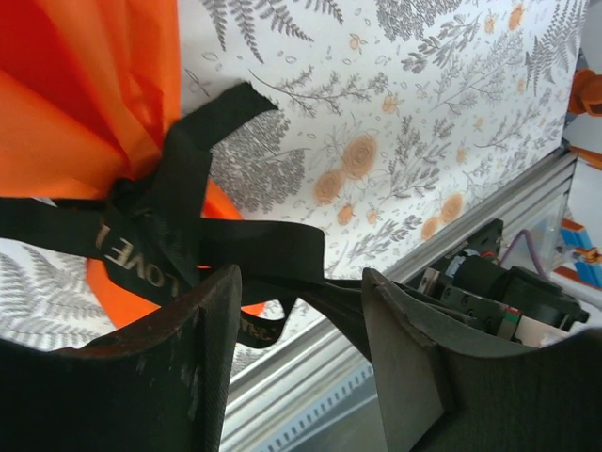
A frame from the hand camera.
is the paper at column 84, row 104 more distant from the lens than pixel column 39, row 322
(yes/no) no
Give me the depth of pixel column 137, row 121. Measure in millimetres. 169 millimetres
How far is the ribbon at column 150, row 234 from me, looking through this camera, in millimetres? 167 millimetres
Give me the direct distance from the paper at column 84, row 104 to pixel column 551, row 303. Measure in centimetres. 43.5 centimetres
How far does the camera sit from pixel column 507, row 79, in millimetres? 413 millimetres
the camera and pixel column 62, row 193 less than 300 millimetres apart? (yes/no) yes
